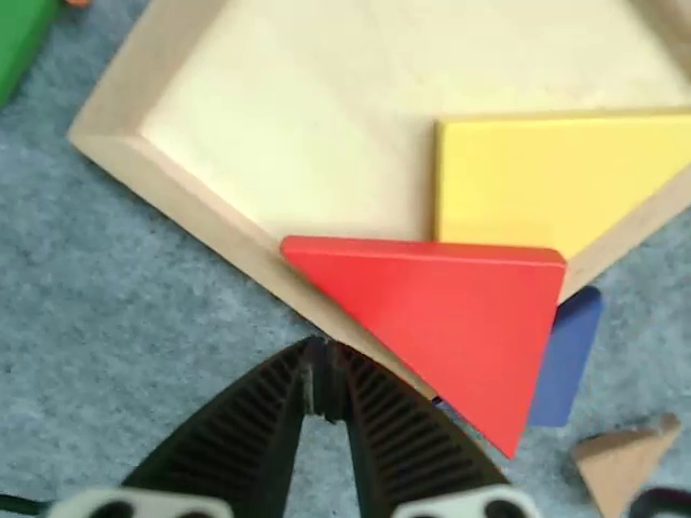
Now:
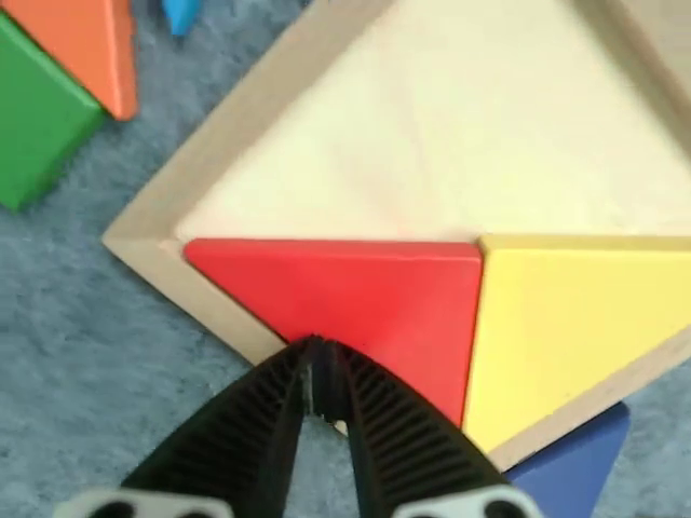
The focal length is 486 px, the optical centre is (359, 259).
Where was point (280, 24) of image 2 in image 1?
out of view
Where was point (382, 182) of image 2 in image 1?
[338, 61]
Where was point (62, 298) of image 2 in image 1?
[42, 205]
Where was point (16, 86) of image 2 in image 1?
out of view
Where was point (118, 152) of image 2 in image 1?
[79, 48]
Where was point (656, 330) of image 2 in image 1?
[622, 202]
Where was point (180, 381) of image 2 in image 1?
[165, 287]
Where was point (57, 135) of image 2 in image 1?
[17, 27]
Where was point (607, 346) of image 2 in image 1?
[573, 222]
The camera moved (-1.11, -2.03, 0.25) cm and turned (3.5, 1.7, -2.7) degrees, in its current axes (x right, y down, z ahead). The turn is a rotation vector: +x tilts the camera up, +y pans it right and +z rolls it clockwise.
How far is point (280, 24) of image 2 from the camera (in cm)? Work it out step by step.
Match in image 1: out of view, so can't triangulate
Depth by eye ~ 9.7 cm
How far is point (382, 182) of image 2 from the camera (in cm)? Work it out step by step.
Match in image 1: (338, 61)
Lens distortion: small
With the camera's turn undone = (338, 61) rotated by (-3.5, -1.7, 2.7) degrees = (333, 93)
Parallax in y = 93 - 182 = -89 px
Pixels from centre = 93 - 259 = -166 px
Depth = (focal length * move down - pixels from centre * move ahead) / parallax = (486 * (-2.03) - (-166) * 0.25) / (-89) = (-986.58 - (-41.5)) / (-89) = -945.08 / (-89) = 10.6 cm
